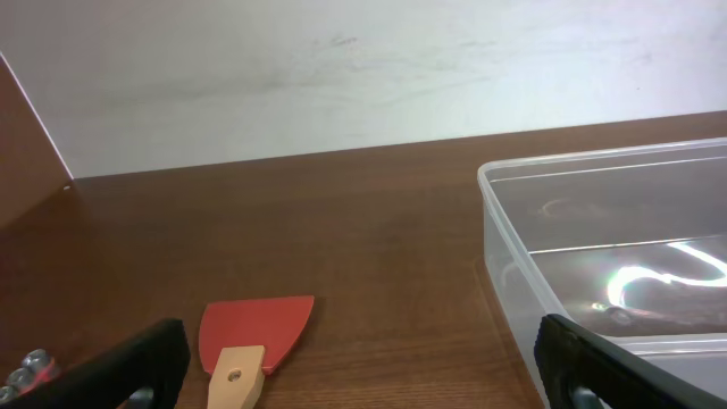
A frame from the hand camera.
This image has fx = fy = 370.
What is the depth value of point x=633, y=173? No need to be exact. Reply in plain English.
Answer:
31 cm or so.
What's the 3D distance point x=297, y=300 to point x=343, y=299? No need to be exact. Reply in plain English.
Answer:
4 cm or so.
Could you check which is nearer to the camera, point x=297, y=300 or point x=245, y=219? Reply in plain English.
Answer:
Point x=297, y=300 is closest.
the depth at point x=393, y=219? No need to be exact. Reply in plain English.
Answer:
It's about 43 cm away.
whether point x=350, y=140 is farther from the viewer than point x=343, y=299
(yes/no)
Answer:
Yes.
